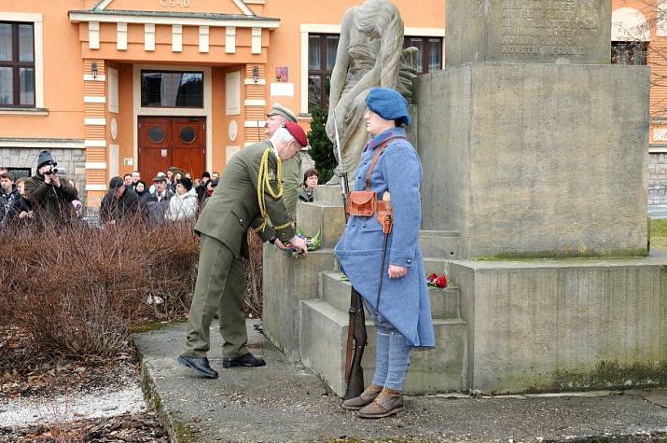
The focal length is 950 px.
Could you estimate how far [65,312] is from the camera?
24.3ft

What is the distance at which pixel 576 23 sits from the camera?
6449 millimetres

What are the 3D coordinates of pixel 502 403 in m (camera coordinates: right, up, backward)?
(1.00, -1.08, -5.62)

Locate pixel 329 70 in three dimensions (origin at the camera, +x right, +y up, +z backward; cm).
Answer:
(-10, 421, -2635)

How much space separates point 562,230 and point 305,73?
66.2ft

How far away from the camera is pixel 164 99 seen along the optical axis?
87.0ft

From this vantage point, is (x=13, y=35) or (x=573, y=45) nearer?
(x=573, y=45)

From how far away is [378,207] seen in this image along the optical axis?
17.4 ft

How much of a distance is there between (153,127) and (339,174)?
21.0 m

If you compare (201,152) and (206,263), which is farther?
(201,152)

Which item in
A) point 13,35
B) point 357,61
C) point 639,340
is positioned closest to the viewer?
point 639,340

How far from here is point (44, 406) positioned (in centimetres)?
633

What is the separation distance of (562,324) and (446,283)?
2.48ft

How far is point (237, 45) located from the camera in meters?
24.9

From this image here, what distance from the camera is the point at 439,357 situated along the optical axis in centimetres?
583

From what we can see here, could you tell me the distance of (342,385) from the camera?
5.65m

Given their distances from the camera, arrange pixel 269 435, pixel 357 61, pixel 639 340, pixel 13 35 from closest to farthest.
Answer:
pixel 269 435, pixel 639 340, pixel 357 61, pixel 13 35

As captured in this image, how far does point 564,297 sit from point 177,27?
20.0m

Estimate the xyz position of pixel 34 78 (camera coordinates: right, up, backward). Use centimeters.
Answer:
(-775, 370, -2461)

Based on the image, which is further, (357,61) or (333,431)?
(357,61)

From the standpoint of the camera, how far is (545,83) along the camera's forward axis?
624 centimetres

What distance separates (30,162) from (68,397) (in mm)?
19153

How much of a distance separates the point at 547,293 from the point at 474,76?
1465 mm
